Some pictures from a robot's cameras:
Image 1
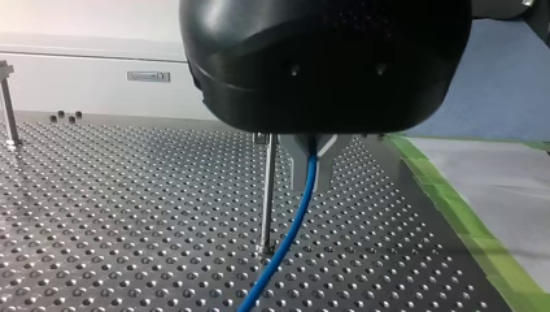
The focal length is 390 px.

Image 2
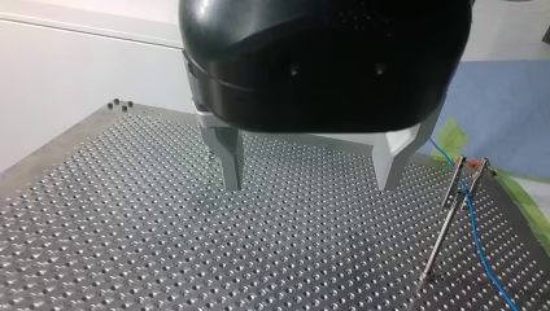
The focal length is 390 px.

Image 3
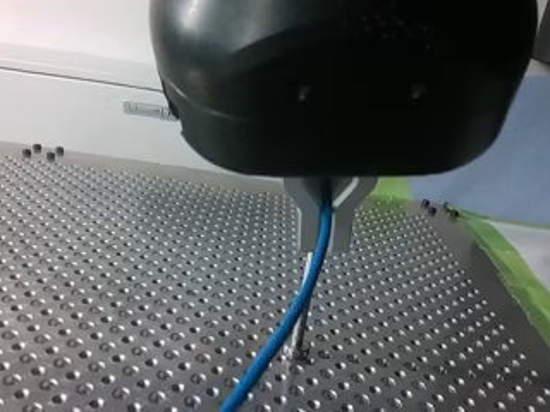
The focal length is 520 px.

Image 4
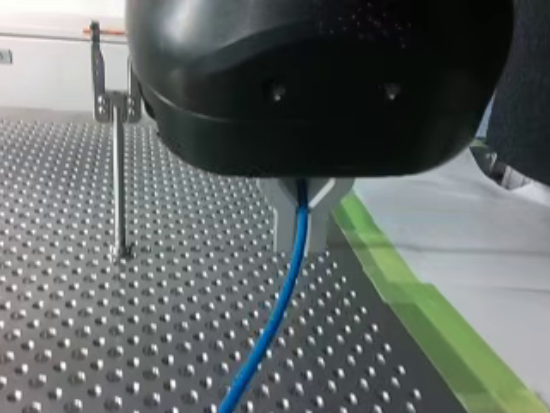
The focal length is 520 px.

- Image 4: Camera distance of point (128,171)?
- The z-distance from the camera to point (128,171) is 22.1 inches.
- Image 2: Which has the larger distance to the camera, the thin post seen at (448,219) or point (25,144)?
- Comparing the thin post seen at (448,219) with point (25,144), the object at greater depth is point (25,144).
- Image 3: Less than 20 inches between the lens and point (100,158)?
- no
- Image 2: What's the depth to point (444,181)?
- Point (444,181) is at a depth of 29.2 inches.
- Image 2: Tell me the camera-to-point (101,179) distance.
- Measured from the camera, point (101,179) is 22.8 inches away.
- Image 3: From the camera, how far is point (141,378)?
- The camera sees point (141,378) at a depth of 12.0 inches.
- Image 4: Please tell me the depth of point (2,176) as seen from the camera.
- From where the picture was taken, point (2,176) is about 20.0 inches away.
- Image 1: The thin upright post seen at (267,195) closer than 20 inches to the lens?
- yes
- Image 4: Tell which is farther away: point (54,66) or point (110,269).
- Between point (54,66) and point (110,269), the greater distance from the camera belongs to point (54,66).
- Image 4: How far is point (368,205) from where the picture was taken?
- Point (368,205) appears at a camera distance of 22.0 inches.
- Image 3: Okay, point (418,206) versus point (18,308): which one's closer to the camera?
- Of the two, point (418,206) and point (18,308), the one nearest the camera is point (18,308).
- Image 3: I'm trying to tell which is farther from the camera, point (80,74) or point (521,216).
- Of point (80,74) and point (521,216), the one sitting further away is point (80,74).
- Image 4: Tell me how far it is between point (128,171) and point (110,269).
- The direct distance between point (128,171) and point (110,269) works out to 7.9 inches.
